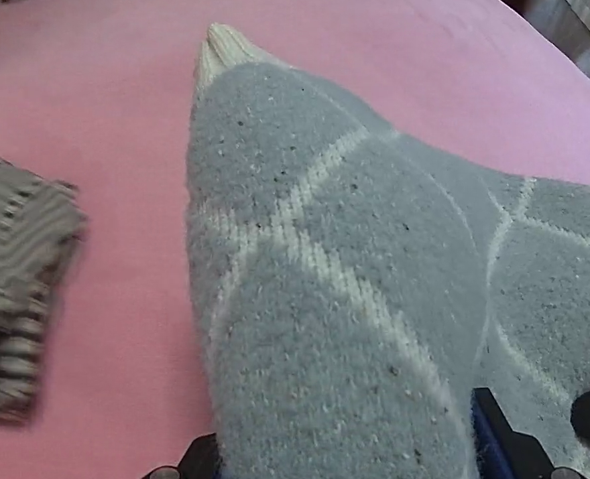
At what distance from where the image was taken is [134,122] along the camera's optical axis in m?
0.546

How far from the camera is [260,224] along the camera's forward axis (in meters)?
0.105

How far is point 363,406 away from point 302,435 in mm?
14

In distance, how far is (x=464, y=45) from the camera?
0.792 meters

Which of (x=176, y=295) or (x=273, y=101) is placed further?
(x=176, y=295)

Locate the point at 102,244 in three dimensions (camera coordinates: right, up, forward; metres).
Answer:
(-0.206, 0.000, 0.406)

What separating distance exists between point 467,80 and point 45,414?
2.613ft

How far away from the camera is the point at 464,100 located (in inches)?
24.50

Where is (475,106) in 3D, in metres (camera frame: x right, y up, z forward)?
(0.288, 0.230, 0.616)

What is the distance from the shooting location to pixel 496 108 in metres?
0.620

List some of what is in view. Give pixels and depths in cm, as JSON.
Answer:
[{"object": "fluffy grey sock", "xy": [334, 268], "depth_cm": 9.8}, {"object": "pink bed", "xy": [106, 61], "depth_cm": 68.9}]

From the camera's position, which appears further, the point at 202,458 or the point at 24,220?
the point at 24,220

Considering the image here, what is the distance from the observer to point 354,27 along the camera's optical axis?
2.617ft

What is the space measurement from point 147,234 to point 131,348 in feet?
0.420

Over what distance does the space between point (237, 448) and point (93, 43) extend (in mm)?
939

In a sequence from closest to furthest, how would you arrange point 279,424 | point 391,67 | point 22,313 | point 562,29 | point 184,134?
point 279,424
point 22,313
point 184,134
point 391,67
point 562,29

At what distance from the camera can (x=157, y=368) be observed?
32.2 cm

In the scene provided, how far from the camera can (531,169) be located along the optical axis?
0.520m
